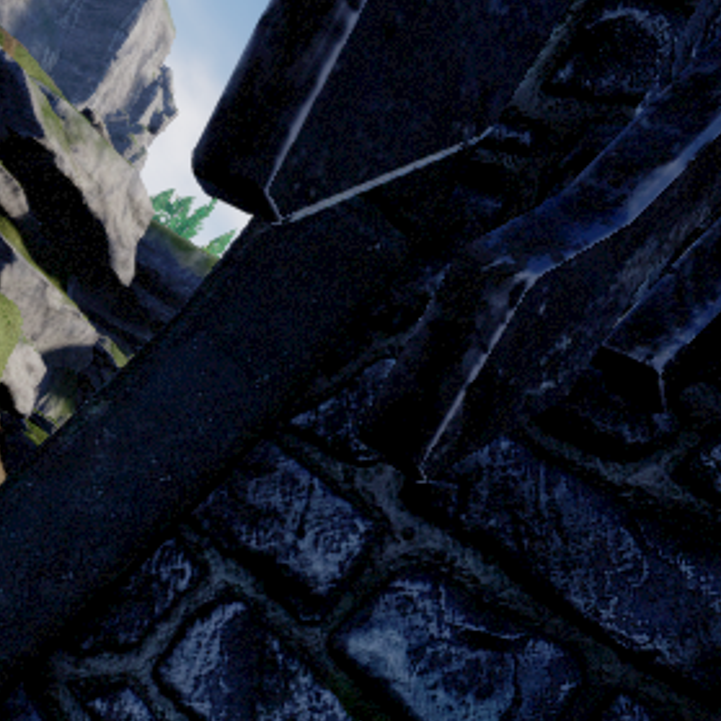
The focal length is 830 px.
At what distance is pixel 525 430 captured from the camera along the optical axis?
5.80 feet

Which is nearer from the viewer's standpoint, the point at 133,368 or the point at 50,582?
the point at 50,582

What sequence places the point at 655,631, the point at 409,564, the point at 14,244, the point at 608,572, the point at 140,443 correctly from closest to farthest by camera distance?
the point at 655,631
the point at 608,572
the point at 409,564
the point at 140,443
the point at 14,244

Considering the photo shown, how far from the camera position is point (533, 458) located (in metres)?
1.72

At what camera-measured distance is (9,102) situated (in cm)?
6729

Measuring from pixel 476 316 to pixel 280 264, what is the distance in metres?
0.99

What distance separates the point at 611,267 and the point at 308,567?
0.90 meters

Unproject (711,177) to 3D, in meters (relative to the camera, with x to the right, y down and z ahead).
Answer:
(0.55, -0.27, 1.42)

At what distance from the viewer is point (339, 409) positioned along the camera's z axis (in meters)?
2.05

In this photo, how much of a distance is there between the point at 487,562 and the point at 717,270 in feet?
2.30

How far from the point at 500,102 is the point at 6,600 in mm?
1558

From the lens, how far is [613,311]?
1386mm

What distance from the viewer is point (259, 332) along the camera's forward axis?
211cm

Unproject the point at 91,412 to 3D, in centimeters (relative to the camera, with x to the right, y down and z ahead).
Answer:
(-68, 14, 209)

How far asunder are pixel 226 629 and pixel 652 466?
37.6 inches

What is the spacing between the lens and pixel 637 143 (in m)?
1.42

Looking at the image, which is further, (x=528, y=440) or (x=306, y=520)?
(x=306, y=520)

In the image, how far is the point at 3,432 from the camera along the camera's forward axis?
40692 mm

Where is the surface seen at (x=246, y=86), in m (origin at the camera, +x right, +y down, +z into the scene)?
(-0.12, -0.28, 0.95)

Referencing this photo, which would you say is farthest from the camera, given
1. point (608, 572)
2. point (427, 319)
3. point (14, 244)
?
point (14, 244)

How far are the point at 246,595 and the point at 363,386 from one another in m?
0.59

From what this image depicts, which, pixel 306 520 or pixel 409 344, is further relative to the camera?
pixel 306 520

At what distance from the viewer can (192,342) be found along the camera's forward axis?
2.10 metres
